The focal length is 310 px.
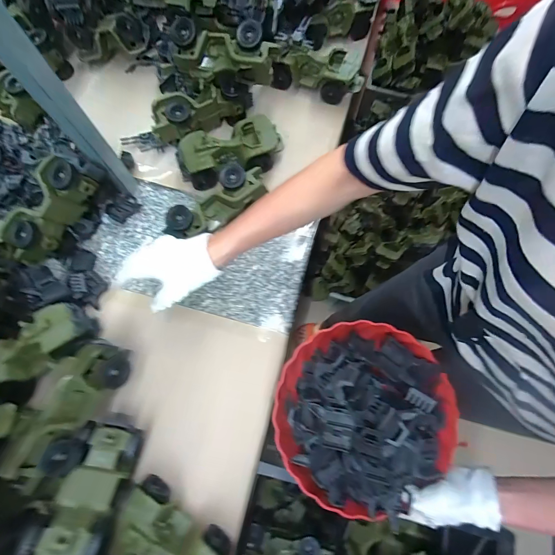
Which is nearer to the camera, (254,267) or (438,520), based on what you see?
(438,520)

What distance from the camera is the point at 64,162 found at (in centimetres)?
47.9

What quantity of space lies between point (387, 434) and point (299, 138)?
59.3 centimetres

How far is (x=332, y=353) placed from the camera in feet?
1.44

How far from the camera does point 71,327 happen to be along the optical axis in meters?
0.47

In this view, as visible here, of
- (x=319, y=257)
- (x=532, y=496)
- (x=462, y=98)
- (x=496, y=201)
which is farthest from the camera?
(x=319, y=257)

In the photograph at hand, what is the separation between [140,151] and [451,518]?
75.9 cm

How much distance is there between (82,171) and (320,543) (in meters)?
0.81

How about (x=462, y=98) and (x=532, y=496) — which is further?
(x=532, y=496)

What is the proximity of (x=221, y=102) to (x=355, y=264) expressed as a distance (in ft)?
2.05

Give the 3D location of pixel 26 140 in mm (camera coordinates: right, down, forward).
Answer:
(-490, -267, 606)

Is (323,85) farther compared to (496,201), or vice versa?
(323,85)

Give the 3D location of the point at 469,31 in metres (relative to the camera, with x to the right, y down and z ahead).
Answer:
(0.618, -0.791, 1.001)

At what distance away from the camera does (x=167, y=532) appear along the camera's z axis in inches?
16.64

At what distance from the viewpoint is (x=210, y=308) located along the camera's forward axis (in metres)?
0.55

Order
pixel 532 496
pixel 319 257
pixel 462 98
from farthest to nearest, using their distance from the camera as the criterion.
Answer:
pixel 319 257 > pixel 532 496 > pixel 462 98

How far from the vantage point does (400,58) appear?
105.9cm

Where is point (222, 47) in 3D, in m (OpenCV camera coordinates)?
(-0.095, -0.399, 0.538)

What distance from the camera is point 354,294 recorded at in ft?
3.71

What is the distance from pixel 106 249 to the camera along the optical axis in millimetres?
581

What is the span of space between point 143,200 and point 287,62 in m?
0.39

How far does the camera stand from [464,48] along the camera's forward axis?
1.03 meters

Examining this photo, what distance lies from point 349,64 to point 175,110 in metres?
0.34
